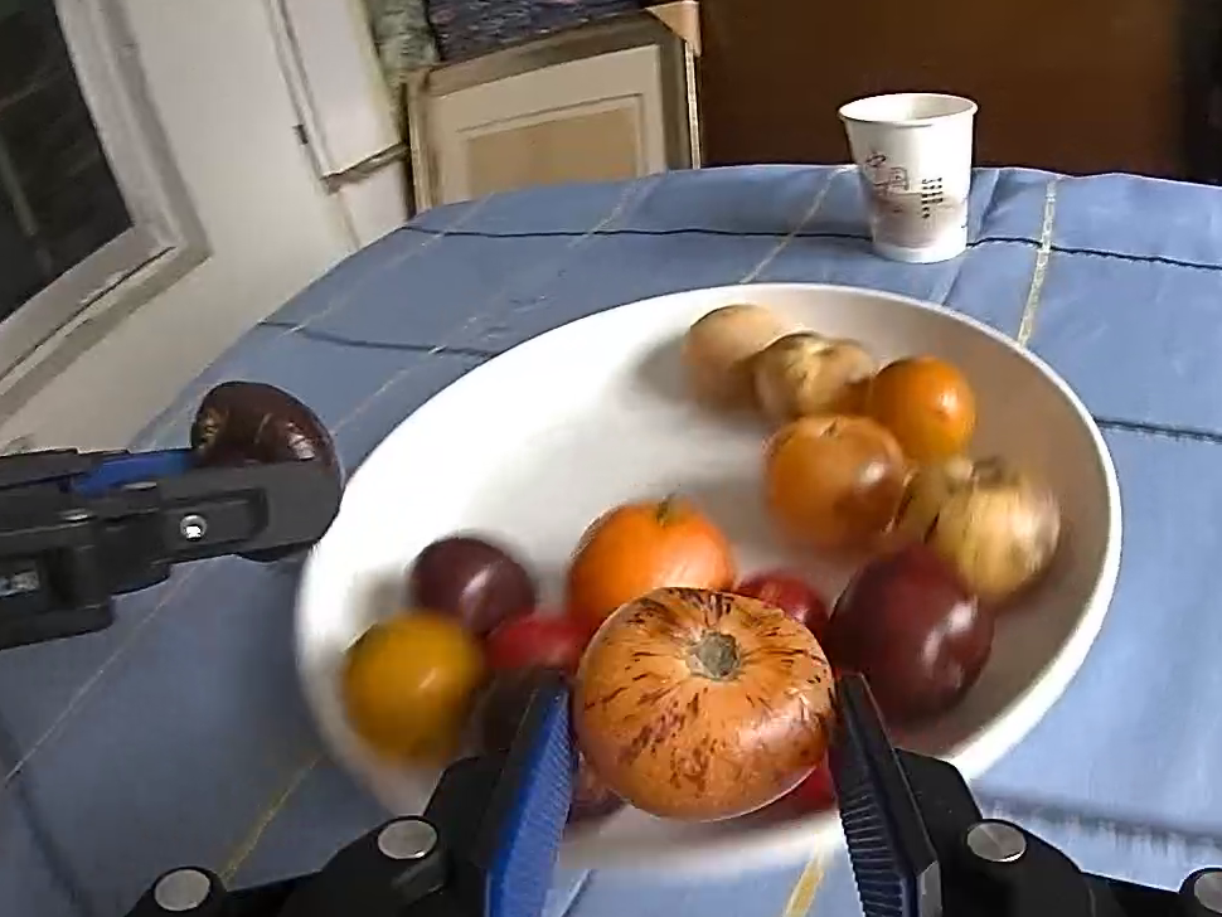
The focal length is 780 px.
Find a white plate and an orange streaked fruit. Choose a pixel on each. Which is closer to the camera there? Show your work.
White plate: pixel (1086, 447), depth ≈ 21.4 cm
Orange streaked fruit: pixel (708, 706), depth ≈ 10.7 cm
Depths: 10.7 < 21.4
Closer to the camera: orange streaked fruit
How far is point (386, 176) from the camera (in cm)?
146.1
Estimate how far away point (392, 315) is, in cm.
49.5
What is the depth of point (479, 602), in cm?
20.8
